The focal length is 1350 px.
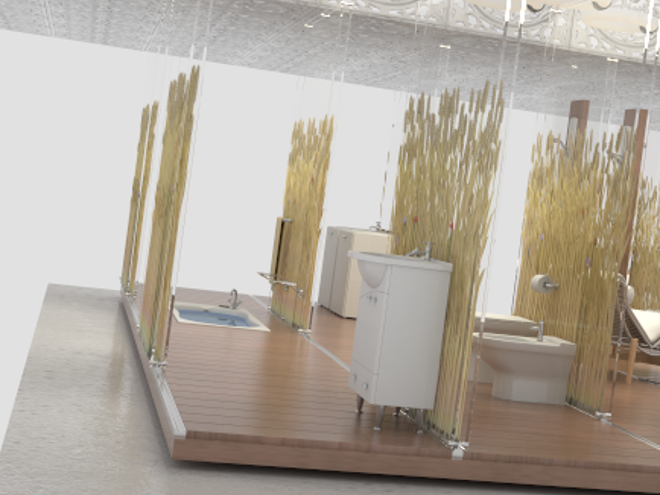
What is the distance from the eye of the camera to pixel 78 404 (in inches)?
285

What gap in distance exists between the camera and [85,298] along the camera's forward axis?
1319cm

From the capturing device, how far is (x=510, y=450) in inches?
249

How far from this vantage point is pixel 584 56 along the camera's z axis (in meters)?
8.56

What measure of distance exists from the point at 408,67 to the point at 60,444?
8.08m

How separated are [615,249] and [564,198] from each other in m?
1.00

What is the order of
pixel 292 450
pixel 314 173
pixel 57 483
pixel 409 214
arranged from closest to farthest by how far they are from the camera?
pixel 57 483, pixel 292 450, pixel 409 214, pixel 314 173

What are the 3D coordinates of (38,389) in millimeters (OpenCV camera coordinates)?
(-1570, 772, 7594)

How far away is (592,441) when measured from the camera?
6883 mm

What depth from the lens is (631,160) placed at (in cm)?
763

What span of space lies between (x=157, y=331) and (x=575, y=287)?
2.53 m

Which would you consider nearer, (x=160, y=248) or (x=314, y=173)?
(x=160, y=248)

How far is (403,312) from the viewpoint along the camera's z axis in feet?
21.1

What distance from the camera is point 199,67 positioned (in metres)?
7.78

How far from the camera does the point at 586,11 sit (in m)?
8.63

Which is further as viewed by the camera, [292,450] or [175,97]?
[175,97]

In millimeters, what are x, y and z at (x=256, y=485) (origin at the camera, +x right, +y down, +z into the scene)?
(-304, 998, 5758)

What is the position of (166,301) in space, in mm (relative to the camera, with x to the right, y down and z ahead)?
(-906, 301, 7722)

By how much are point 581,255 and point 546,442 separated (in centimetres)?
185

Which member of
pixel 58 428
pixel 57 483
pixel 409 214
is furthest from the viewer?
pixel 409 214

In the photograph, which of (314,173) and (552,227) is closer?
(552,227)

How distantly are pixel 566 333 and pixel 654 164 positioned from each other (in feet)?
18.1

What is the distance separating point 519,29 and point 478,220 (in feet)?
2.94
